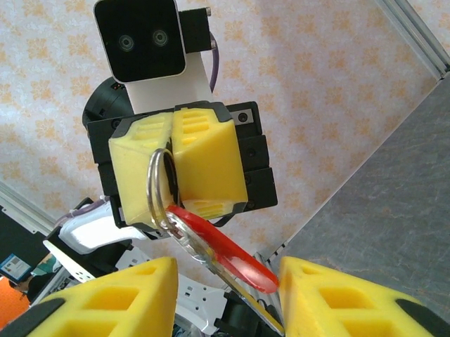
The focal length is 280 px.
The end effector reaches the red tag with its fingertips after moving 0.1 cm right, 1.3 cm up and 0.8 cm back.
